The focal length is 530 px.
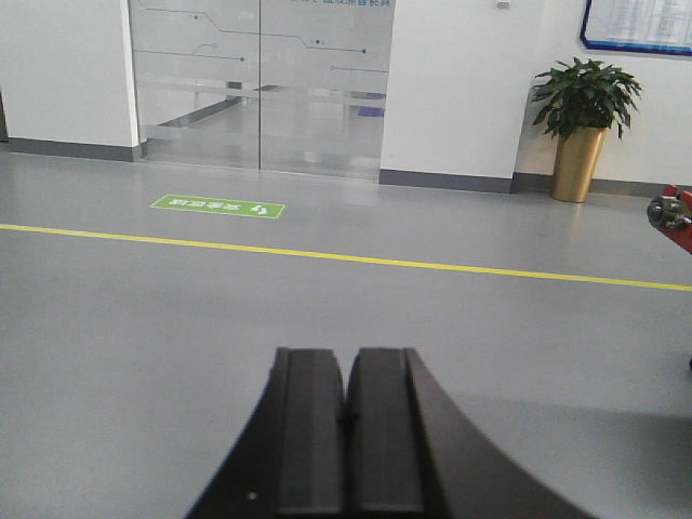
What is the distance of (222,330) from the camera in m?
1.850

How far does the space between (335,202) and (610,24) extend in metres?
2.219

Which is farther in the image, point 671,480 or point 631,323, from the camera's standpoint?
point 631,323

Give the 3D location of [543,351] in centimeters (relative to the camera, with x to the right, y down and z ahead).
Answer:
(67.7, 37.3, 186.2)

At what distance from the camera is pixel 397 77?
3.585m

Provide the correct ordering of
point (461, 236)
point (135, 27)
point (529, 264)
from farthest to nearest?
point (135, 27) > point (461, 236) > point (529, 264)

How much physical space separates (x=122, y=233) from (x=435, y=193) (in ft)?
6.605

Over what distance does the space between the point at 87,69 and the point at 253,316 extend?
106.50 inches

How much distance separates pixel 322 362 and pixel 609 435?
162.2 centimetres

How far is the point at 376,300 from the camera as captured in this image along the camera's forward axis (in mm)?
2137

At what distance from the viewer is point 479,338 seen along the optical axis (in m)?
1.910

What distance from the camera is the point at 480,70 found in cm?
353.6

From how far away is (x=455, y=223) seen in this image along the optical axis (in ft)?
10.122

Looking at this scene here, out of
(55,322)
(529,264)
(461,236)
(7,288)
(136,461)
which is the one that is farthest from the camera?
(461,236)

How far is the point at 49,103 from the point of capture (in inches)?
149.30

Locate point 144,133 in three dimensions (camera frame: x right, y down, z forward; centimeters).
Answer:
(-148.3, -81.1, 387.9)

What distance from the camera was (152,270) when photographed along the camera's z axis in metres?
2.250

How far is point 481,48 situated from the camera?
11.443ft

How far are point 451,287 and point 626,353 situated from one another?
0.698 metres

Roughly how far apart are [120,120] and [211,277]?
213.9cm

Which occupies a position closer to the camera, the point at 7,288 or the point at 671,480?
the point at 671,480

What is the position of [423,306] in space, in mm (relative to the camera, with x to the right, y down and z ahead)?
(298, 246, 2115)

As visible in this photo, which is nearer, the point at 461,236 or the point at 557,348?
the point at 557,348
